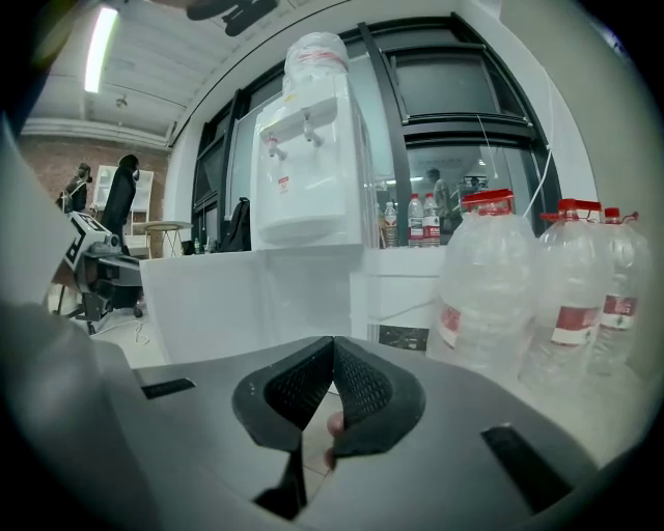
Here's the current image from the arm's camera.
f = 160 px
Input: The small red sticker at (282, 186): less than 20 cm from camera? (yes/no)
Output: No
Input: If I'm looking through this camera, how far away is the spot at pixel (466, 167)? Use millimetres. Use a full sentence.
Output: Seen from the camera, the spot at pixel (466, 167) lies at a depth of 677 mm.
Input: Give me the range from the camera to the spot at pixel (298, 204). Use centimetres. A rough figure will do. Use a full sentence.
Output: The spot at pixel (298, 204) appears at a camera distance of 36 cm.
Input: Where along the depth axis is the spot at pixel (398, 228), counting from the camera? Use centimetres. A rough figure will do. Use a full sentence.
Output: The distance between the lens and the spot at pixel (398, 228) is 74 cm.
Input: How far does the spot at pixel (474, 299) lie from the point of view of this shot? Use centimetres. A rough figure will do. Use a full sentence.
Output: The spot at pixel (474, 299) lies at roughly 25 cm from the camera.
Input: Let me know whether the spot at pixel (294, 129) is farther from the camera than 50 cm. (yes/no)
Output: No
